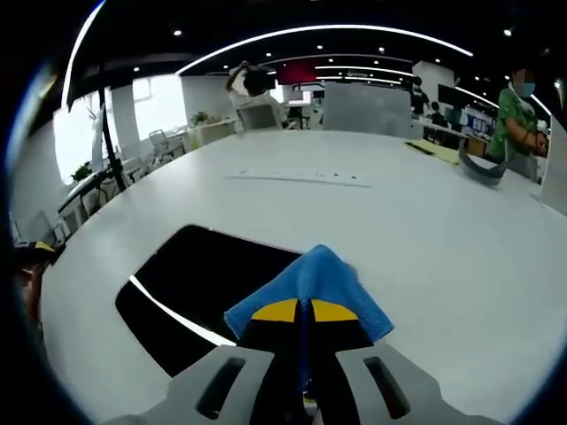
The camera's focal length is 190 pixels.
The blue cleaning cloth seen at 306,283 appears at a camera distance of 4.7 inches.
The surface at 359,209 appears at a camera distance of 9.6 inches.
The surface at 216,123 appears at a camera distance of 126.5 inches.
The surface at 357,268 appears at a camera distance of 6.4 inches.
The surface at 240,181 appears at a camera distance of 14.0 inches.
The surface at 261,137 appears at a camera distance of 29.7 inches.
